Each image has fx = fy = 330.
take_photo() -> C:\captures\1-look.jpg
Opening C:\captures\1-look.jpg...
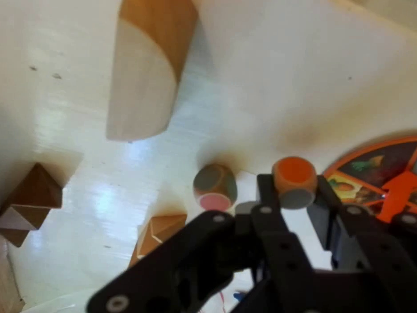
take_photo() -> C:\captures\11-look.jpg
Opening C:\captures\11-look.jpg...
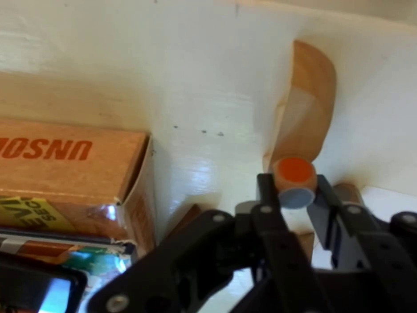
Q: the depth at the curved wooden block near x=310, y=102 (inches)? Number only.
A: 5.5
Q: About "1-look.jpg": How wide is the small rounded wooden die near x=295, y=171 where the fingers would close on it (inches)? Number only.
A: 0.8
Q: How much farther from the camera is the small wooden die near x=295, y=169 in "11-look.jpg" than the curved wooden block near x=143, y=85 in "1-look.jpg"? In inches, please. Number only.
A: 1.5
